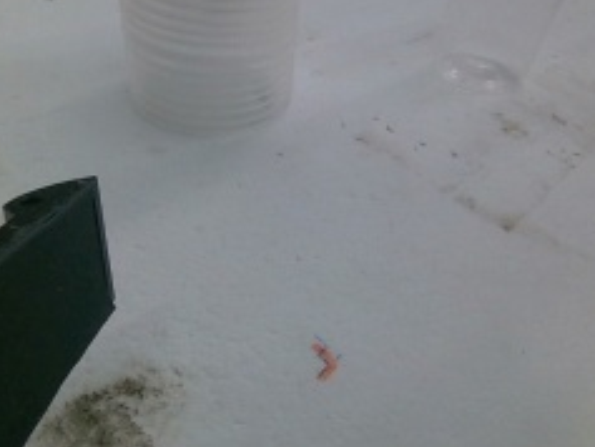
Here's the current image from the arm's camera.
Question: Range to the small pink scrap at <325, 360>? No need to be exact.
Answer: 15 centimeters

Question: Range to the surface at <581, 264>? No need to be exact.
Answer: 19 centimeters

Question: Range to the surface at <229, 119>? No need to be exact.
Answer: 22 centimeters

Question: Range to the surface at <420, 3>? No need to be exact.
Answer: 37 centimeters

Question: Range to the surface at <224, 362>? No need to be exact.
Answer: 14 centimeters

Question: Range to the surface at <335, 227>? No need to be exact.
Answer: 19 centimeters

